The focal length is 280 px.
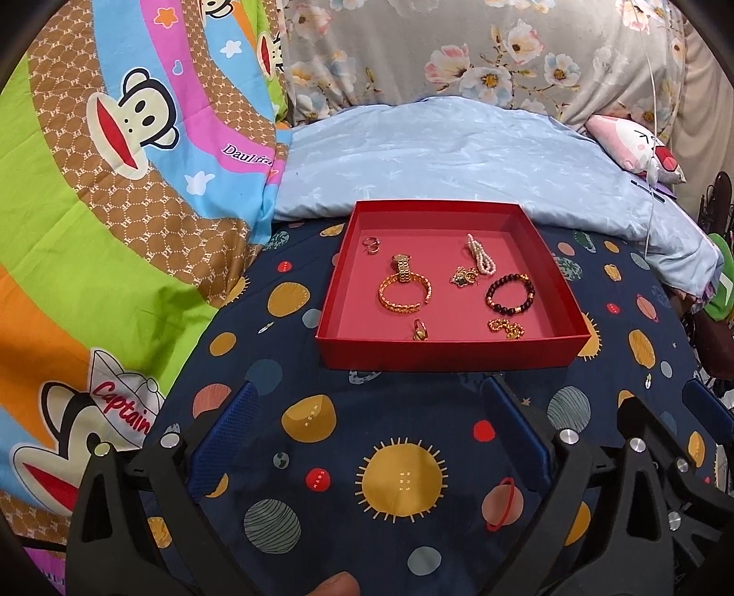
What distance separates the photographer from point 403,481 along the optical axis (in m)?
0.18

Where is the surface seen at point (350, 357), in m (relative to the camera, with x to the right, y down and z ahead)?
(-0.014, 0.052, 0.239)

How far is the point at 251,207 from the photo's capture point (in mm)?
395

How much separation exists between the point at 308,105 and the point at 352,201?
88.3cm

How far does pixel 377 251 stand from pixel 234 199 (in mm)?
249

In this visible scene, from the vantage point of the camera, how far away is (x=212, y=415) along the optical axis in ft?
0.26

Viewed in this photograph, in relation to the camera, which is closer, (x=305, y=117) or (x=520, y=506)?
(x=520, y=506)

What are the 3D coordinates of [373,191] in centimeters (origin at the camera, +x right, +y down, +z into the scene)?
(1.0, -17.4, 43.9)

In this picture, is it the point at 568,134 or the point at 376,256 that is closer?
the point at 376,256

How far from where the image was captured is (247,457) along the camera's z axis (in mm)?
199

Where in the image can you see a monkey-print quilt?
(101,183)

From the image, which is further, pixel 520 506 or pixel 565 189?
pixel 565 189

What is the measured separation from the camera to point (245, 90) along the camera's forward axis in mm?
532

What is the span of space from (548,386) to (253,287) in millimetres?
367

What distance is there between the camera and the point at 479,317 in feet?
0.93

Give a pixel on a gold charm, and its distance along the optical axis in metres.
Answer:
(464, 276), 0.328 metres

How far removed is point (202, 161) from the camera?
421 millimetres

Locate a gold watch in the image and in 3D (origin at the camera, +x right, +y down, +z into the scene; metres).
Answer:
(401, 266), at (0.041, -0.038, 0.334)

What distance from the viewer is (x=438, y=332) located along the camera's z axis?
27.7cm

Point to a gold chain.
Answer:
(507, 328)

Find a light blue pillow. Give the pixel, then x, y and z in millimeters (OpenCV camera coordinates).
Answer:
(436,155), at (153, -314, 555)

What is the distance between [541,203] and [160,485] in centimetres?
52.8

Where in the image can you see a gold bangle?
(404,293)
